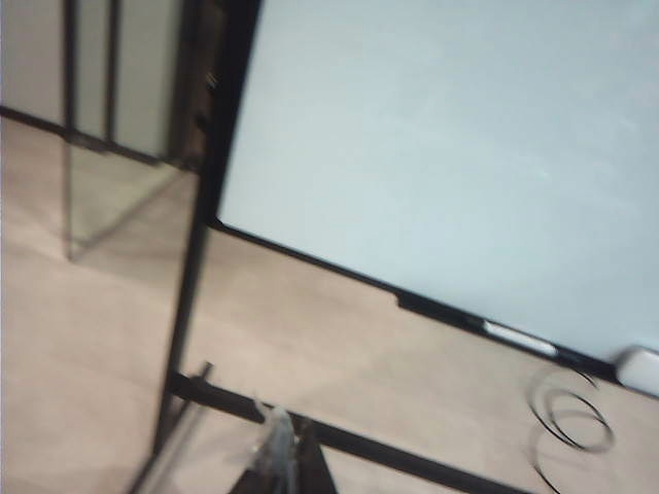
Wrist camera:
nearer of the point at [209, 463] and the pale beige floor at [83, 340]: The point at [209, 463]
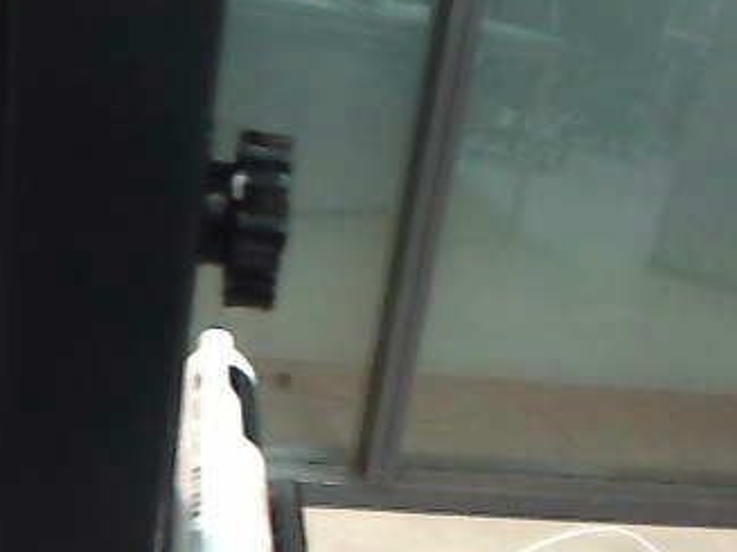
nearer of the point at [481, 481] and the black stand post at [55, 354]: The black stand post at [55, 354]
